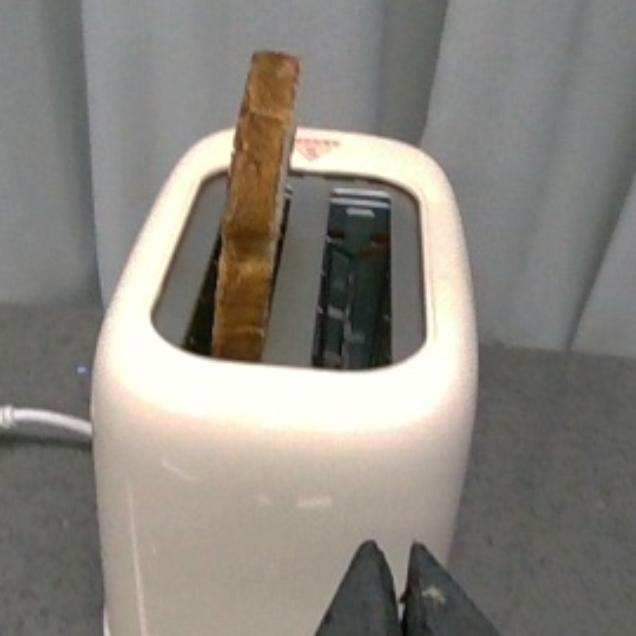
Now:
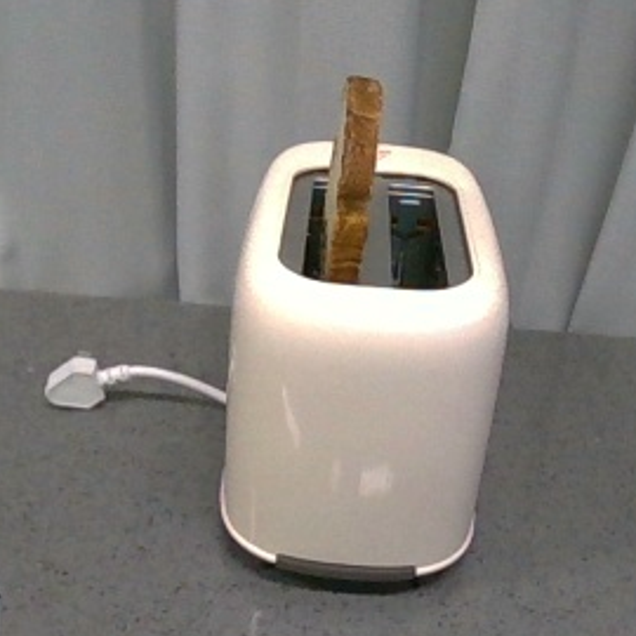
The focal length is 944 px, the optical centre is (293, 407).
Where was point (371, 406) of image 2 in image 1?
[277, 529]
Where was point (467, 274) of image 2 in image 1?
[419, 339]
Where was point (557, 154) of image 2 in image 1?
[559, 138]
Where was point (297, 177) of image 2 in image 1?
[207, 182]
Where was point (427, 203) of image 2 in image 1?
[382, 215]
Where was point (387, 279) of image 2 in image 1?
[304, 348]
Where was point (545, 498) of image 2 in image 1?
[531, 590]
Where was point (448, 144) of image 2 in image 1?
[424, 124]
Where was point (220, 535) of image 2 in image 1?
out of view
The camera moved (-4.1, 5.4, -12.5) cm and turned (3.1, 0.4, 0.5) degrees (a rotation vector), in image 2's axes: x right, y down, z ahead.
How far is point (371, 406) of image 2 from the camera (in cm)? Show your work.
Same point in image 1: (277, 529)
Lens distortion: small
With the camera's turn undone = (277, 529) rotated by (-3.1, -0.4, -0.5) degrees = (272, 582)
Parallax in y = 582 − 406 = 176 px
Pixels from centre = 582 − 407 = 175 px
Depth = (focal length × move down − pixels from centre × move ahead) ÷ parallax = (944 × 5.4 − 175 × (-12.5)) ÷ 176 = (5097.6 − (-2187.5)) ÷ 176 = 7285.1 ÷ 176 = 41.4 cm
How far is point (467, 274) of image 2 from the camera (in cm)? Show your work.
Same point in image 1: (419, 339)
Lens distortion: small
With the camera's turn undone = (419, 339) rotated by (-3.1, -0.4, -0.5) degrees = (412, 389)
Parallax in y = 389 − 274 = 115 px
Pixels from centre = 389 − 407 = -18 px
Depth = (focal length × move down − pixels from centre × move ahead) ÷ parallax = (944 × 5.4 − (-18) × (-12.5)) ÷ 115 = (5097.6 − 225) ÷ 115 = 4872.6 ÷ 115 = 42.4 cm
